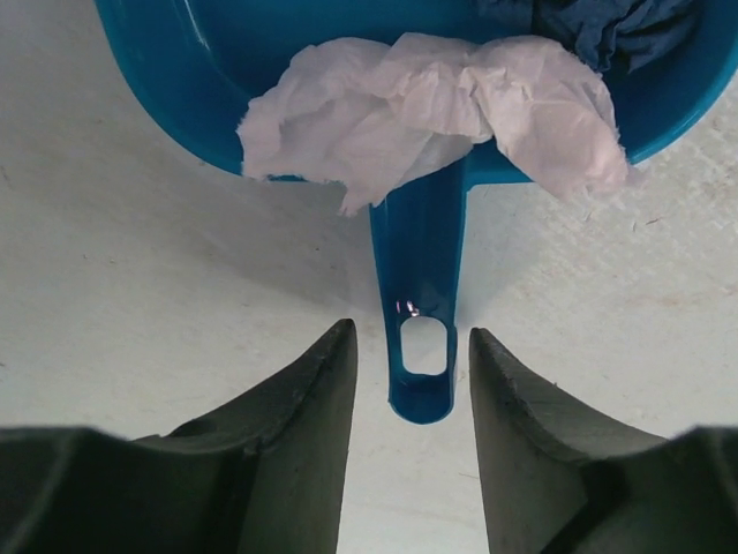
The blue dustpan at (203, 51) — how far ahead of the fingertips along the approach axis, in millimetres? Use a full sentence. The forward distance from the fingertips along the tool axis to the blue dustpan at (203, 51) is 27mm.
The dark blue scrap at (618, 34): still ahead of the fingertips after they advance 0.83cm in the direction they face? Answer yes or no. yes
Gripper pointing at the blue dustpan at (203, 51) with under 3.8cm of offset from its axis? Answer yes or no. no
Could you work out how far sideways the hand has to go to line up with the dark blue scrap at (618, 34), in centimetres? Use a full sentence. Measured left/right from the fingertips, the dark blue scrap at (618, 34) sits 4.3cm right.
